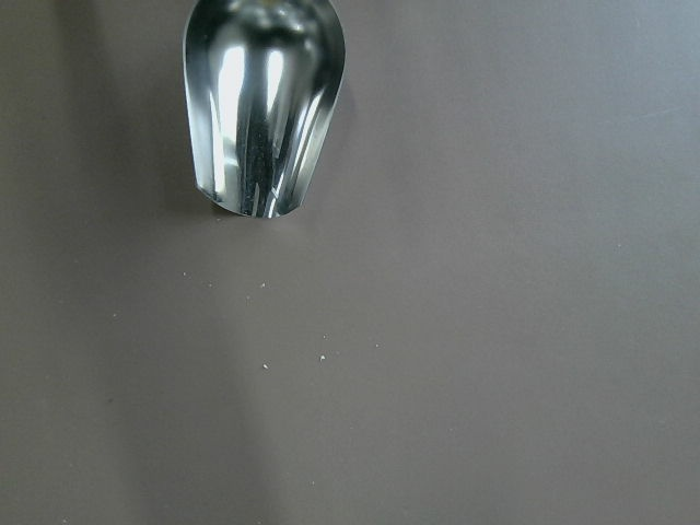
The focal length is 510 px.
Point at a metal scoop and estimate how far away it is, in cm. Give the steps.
Location: (264, 59)
Edges: (188, 108), (333, 108)
Size in pixels = 333 - 188 = 145 px
Actual size ~ 8.7 cm
Depth = focal length * actual size / size in pixels = 510 * 8.7 / 145 = 30.6 cm
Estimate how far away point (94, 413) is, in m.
0.339
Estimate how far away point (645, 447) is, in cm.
35.5
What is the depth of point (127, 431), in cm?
34.0
